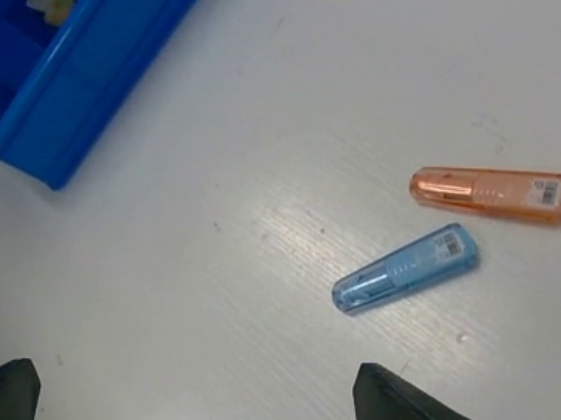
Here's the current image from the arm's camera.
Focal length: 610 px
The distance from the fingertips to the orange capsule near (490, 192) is 26 centimeters.
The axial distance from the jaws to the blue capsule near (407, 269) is 16 centimeters.
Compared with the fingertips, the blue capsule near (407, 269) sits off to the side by 11 centimeters to the right.
